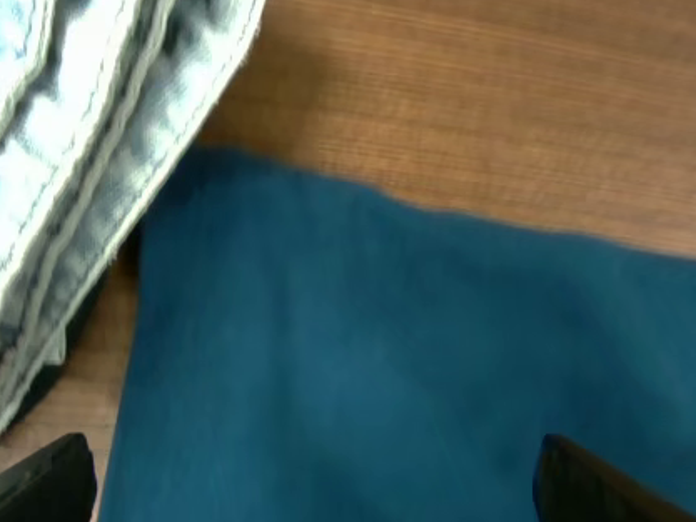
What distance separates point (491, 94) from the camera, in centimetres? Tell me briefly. The estimated depth of point (491, 94) from the camera is 22.0 cm.
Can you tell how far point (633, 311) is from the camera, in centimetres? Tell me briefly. Relative to the camera, point (633, 311) sits at a depth of 21.9 cm.
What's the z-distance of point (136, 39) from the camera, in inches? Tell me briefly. From the viewpoint of this photo, point (136, 39) is 4.9 in away.
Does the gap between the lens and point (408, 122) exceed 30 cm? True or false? False
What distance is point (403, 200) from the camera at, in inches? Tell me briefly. Looking through the camera, point (403, 200) is about 8.2 in away.
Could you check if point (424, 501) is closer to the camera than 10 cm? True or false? False
